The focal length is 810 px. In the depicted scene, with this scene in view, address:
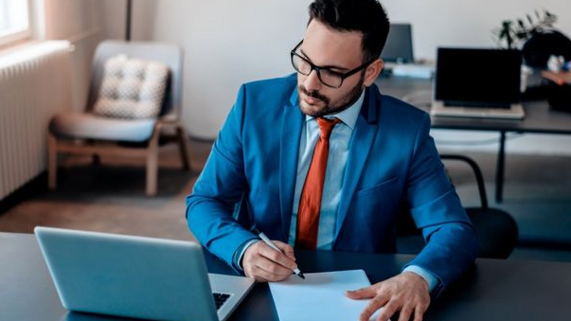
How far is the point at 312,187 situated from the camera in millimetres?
2064

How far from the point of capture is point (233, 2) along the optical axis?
5704 mm

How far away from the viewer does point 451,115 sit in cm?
352

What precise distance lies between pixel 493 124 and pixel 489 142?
236cm

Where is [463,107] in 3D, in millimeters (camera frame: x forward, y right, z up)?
(3611, 792, 236)

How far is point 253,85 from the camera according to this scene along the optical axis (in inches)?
84.6

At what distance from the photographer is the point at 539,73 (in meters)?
4.50

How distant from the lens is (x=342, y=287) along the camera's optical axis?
67.5 inches

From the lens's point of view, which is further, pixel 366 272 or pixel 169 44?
pixel 169 44

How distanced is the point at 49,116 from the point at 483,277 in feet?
12.0

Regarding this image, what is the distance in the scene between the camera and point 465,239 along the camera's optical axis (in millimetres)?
1890

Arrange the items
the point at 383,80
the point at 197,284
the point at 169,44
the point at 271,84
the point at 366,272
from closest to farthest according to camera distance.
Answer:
1. the point at 197,284
2. the point at 366,272
3. the point at 271,84
4. the point at 383,80
5. the point at 169,44

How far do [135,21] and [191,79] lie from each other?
57 cm

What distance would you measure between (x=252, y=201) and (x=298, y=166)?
154mm

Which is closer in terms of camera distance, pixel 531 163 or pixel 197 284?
pixel 197 284

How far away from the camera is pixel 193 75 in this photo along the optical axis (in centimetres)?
591

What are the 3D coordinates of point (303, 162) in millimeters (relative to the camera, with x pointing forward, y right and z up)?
(2088, 46, -5)

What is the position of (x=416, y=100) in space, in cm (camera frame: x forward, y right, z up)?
(376, 61, 28)

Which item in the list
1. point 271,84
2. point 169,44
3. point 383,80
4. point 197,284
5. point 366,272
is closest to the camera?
point 197,284

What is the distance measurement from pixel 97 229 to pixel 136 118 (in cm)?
95

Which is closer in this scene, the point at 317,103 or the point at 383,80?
the point at 317,103

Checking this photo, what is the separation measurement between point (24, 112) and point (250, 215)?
9.25 feet

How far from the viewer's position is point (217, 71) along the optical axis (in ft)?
19.3
